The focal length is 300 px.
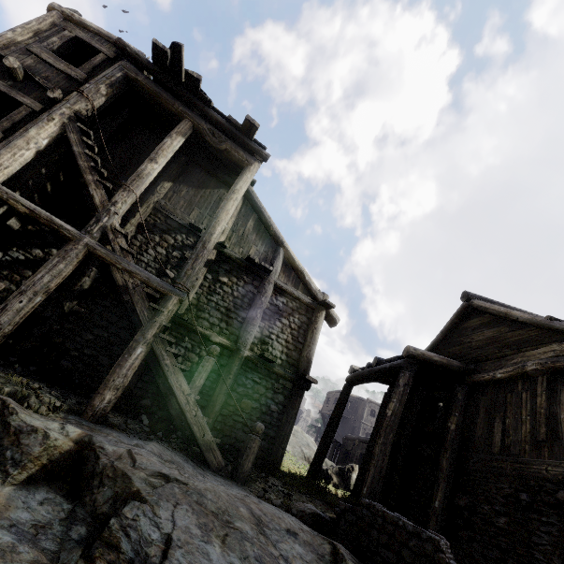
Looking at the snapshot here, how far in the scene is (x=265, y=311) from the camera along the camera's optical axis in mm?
10729

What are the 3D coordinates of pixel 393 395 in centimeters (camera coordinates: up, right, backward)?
(-353, 347, -936)

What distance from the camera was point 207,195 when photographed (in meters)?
11.0

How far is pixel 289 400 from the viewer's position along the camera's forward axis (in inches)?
398

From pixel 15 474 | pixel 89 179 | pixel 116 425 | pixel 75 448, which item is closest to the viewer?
pixel 15 474

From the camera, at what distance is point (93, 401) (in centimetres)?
600

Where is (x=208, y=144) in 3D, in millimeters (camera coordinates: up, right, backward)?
(4320, -2327, -9357)

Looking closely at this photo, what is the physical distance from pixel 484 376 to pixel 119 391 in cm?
1018

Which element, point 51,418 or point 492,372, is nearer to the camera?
point 51,418

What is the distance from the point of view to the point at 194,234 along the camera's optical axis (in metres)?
10.4

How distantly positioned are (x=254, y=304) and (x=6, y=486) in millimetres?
7411

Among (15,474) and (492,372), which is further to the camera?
(492,372)

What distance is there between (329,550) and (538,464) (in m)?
5.33

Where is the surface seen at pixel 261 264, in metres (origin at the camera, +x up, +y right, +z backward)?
(0.64, -0.75, -10.72)

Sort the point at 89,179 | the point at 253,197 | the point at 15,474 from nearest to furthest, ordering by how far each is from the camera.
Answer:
1. the point at 15,474
2. the point at 89,179
3. the point at 253,197

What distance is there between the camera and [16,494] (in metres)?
3.77

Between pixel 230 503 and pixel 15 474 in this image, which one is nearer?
pixel 15 474

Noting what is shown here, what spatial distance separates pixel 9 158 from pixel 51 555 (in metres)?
7.38

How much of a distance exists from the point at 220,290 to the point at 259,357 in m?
2.63

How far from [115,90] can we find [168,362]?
7.69m

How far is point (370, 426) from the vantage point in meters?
36.1

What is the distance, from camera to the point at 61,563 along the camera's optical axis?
3.62m

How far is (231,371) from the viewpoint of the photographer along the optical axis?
9380 millimetres
